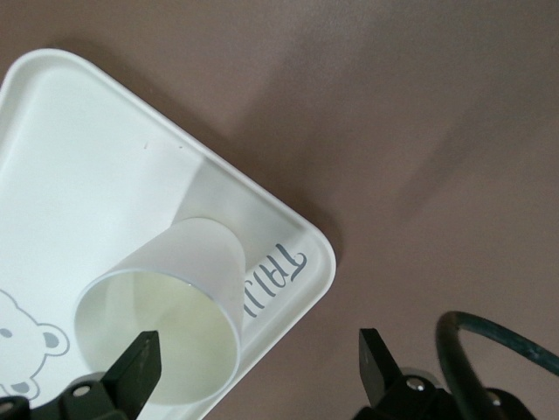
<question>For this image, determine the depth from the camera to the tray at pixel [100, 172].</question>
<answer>about 20.8 cm</answer>
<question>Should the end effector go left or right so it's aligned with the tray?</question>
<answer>left</answer>
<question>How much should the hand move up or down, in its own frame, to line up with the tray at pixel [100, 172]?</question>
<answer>up: 7.8 cm</answer>
